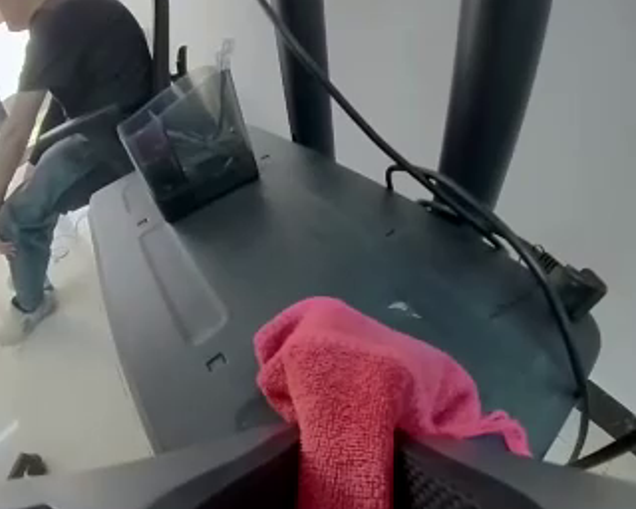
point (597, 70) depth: 30.1 centimeters
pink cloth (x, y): (348, 462)
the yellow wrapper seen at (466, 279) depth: yellow wrapper not visible
